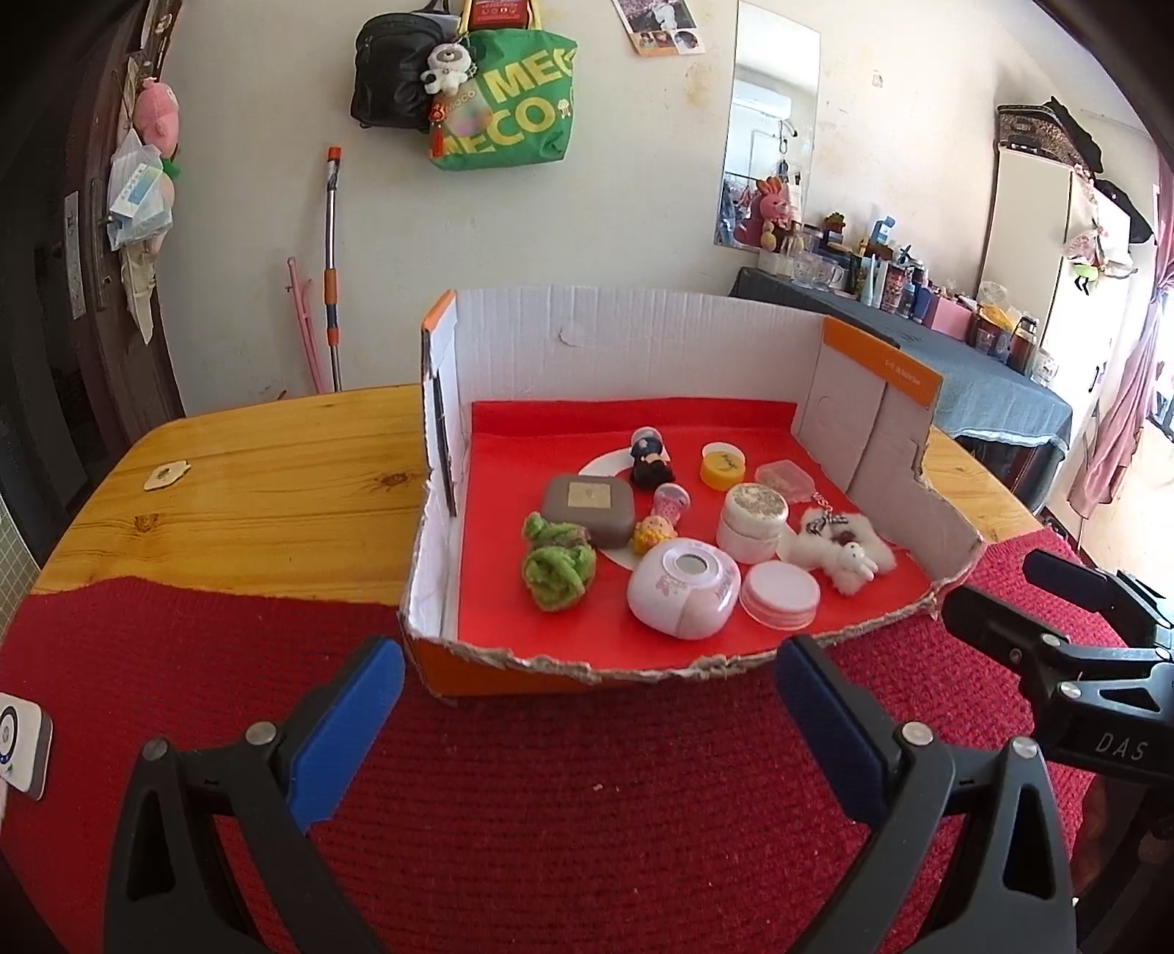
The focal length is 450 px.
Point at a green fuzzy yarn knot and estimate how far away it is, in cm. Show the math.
Pixel: (560, 561)
Opposite edges: (557, 611), (559, 523)
Size in pixels = √((559 − 557)² + (611 − 523)²) = 88 px
Physical size ≈ 3.8 cm
Distance from the camera = focal length × physical size ÷ size in pixels = 450 × 3.8 ÷ 88 = 19.4 cm
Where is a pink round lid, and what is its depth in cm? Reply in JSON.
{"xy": [780, 594], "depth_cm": 19.1}
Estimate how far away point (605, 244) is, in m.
1.070
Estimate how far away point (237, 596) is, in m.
0.183
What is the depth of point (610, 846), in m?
0.120
